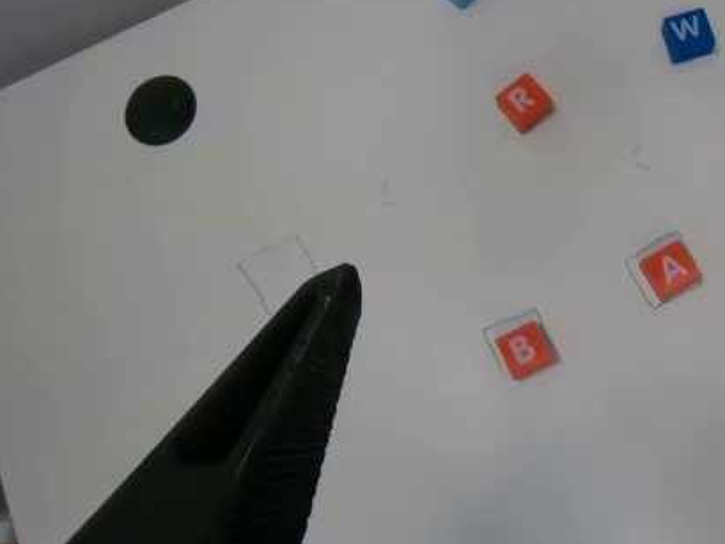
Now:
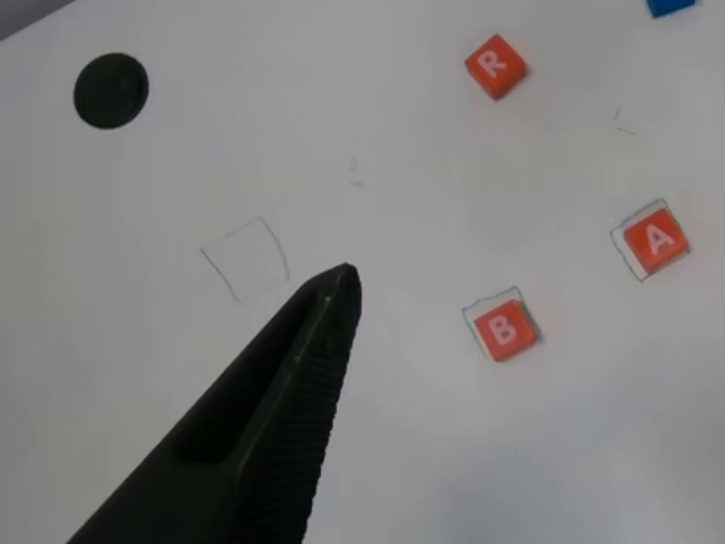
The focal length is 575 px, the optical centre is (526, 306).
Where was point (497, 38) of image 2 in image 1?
[527, 76]
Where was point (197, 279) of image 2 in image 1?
[230, 289]
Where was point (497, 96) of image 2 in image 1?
[524, 130]
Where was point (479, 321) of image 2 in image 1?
[500, 341]
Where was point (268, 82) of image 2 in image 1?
[308, 108]
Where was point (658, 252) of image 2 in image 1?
[672, 281]
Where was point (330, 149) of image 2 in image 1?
[364, 173]
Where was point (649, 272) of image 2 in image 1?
[663, 300]
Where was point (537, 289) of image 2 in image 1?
[556, 311]
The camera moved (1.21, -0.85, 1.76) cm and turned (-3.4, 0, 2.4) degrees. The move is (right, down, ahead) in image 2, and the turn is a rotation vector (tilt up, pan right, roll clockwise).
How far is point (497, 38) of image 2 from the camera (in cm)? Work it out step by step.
In image 1: (527, 76)
Lens distortion: small
Corrected for the turn = (527, 76) rotated by (3.4, 0, -2.4) degrees = (516, 36)
Parallax in x = 516 - 497 = 19 px
Pixels from centre = 516 - 526 = -10 px
Depth = (focal length · move right - pixels from centre · move ahead) / parallax = (575 · 1.21 - (-10) · 1.76) / 19 = (695.75 - (-17.6)) / 19 = 713.35 / 19 = 37.5 cm
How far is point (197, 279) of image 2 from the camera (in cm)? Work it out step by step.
In image 1: (230, 289)
Lens distortion: small
Corrected for the turn = (230, 289) rotated by (3.4, 0, -2.4) degrees = (228, 267)
Parallax in x = 228 - 197 = 31 px
Pixels from centre = 228 - 526 = -298 px
Depth = (focal length · move right - pixels from centre · move ahead) / parallax = (575 · 1.21 - (-298) · 1.76) / 31 = (695.75 - (-524.48)) / 31 = 1220.23 / 31 = 39.4 cm
